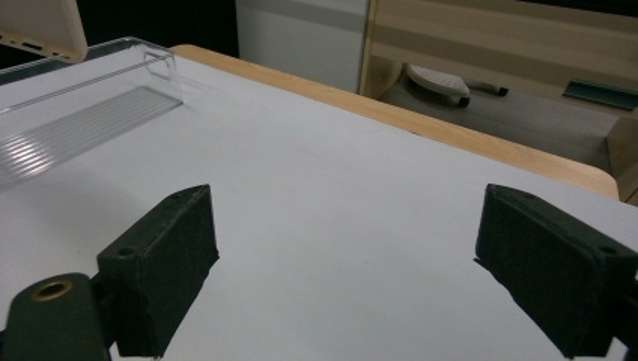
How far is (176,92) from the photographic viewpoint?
45.5 cm

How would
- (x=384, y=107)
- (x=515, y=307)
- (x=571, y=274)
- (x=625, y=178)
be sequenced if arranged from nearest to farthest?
(x=571, y=274) < (x=515, y=307) < (x=384, y=107) < (x=625, y=178)

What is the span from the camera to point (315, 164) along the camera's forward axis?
37.5cm

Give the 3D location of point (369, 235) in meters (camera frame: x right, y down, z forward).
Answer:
(0.047, 0.050, 0.299)

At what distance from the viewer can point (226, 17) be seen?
1.591 meters

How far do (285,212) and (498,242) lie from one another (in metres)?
0.242

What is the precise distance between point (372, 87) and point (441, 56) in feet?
1.398

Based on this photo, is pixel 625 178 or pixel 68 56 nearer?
pixel 68 56

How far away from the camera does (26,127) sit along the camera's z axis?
336 mm

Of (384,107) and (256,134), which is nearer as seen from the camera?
(256,134)

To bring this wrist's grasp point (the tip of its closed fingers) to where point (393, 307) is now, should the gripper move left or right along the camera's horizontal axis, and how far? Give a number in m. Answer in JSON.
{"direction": "right", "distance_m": 0.048}

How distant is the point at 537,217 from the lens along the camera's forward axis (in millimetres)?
77

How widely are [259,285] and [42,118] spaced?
30.1cm

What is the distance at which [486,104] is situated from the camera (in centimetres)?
188.2

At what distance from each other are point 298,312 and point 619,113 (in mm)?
1444

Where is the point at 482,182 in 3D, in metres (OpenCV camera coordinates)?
(0.182, 0.003, 0.362)

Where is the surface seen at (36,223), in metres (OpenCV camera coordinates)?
(-0.251, 0.038, 0.289)

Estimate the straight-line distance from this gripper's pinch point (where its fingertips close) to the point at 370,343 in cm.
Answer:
15.8

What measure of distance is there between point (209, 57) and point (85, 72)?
27.4 centimetres

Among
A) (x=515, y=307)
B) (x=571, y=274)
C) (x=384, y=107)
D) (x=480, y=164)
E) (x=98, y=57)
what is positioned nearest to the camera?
(x=571, y=274)

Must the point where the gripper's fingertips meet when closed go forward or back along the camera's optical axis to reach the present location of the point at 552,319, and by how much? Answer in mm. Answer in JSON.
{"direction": "back", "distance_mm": 40}

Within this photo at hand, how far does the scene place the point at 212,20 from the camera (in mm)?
1541

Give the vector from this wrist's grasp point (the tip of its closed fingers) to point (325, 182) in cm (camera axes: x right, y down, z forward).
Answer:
(-0.1, -0.4, 23.9)

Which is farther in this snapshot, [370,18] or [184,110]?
[370,18]

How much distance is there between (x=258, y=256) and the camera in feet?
0.906

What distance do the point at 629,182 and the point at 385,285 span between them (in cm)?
160.6

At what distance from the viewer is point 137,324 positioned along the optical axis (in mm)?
65
